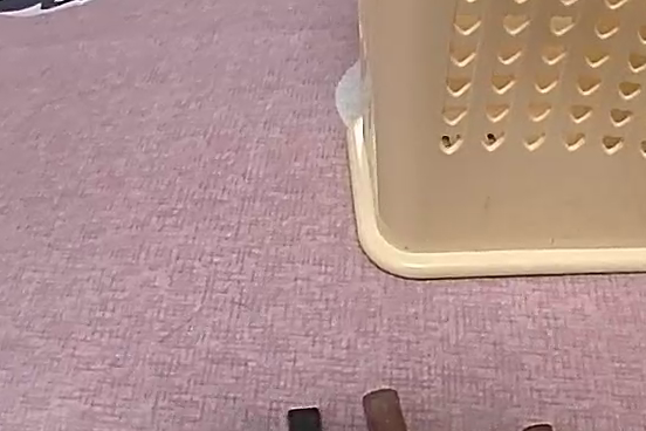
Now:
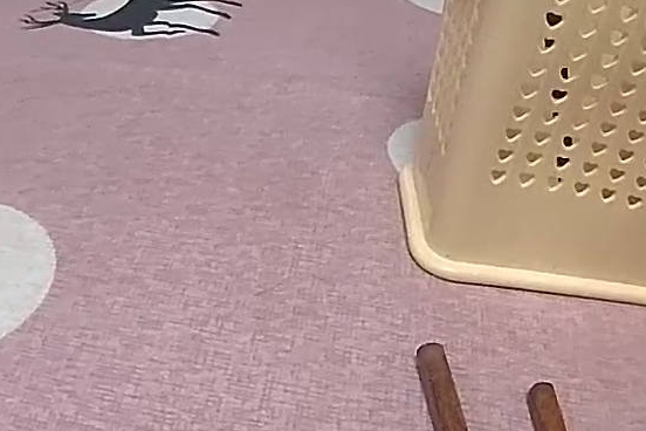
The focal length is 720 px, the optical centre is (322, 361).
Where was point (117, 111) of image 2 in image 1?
[13, 112]
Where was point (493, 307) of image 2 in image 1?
[471, 309]
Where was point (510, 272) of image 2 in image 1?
[494, 256]
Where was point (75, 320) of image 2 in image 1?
out of view
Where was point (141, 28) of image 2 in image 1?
out of view
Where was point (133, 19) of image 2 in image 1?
out of view
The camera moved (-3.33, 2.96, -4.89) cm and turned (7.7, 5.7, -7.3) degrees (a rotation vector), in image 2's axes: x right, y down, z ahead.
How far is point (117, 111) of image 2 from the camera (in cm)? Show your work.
Match in image 1: (13, 112)
Lens distortion: too large to triangulate
Estimated depth ≈ 25.9 cm
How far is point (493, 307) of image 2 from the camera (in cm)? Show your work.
Match in image 1: (471, 309)
Lens distortion: small
Corrected for the turn = (471, 309) rotated by (-7.7, -5.7, 7.3) degrees = (397, 420)
Shift in y = 420 - 307 = 113 px
Pixels from centre = 420 - 361 = 59 px
Depth = (focal length × move down - pixels from centre × move ahead) / shift = (720 × 2.96 - 59 × (-4.89)) / 113 = (2131.2 - (-288.51)) / 113 = 2419.71 / 113 = 21.4 cm
